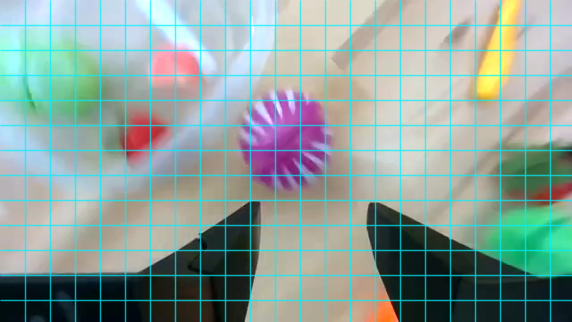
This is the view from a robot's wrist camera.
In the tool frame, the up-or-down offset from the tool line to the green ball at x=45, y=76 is 2 inches up.
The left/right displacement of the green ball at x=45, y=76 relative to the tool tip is 6 inches left.
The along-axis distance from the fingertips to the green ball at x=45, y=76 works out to 3 inches.
